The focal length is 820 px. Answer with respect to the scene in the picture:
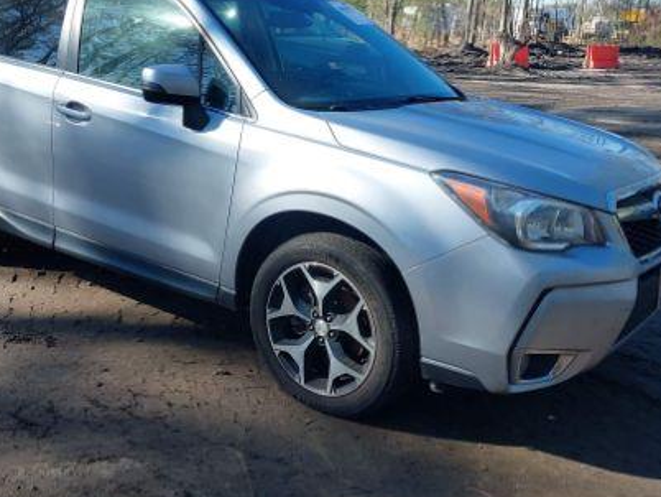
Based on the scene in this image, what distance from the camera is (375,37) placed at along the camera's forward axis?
4.61 meters

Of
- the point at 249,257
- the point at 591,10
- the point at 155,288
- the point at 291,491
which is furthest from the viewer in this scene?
the point at 591,10

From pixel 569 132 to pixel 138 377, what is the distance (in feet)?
7.59

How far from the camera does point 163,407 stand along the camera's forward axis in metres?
3.46

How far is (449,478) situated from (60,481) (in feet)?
4.64

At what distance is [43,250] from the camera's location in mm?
5294

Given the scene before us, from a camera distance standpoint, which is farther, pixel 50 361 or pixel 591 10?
pixel 591 10

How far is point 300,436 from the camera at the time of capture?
3.32m

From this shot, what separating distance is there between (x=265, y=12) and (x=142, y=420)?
81.5 inches

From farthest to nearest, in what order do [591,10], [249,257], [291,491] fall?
[591,10], [249,257], [291,491]

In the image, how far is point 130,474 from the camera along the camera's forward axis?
9.72 ft

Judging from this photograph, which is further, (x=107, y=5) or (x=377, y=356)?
(x=107, y=5)

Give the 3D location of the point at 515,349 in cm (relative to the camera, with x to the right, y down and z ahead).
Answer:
(66, 36, 301)

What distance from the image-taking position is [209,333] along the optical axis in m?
4.24

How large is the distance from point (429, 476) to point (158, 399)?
1197 mm

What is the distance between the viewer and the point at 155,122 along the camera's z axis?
12.2ft

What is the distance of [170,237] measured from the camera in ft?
12.3

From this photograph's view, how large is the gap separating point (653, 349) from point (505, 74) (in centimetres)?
2214

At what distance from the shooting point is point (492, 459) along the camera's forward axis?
10.8ft

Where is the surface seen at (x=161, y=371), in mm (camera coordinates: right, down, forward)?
(-783, 567, 3784)

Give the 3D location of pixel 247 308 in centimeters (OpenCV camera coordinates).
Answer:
(-39, 28, 378)

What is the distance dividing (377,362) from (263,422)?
565 millimetres

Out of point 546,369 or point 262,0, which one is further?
point 262,0
